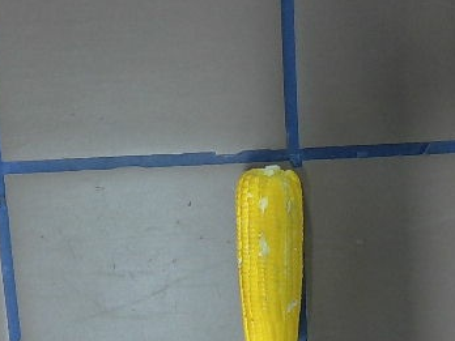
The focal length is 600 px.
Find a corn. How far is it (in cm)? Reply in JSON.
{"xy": [271, 212], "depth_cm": 43.1}
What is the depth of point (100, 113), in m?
0.475
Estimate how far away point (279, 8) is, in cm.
45.8
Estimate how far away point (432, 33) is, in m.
0.458
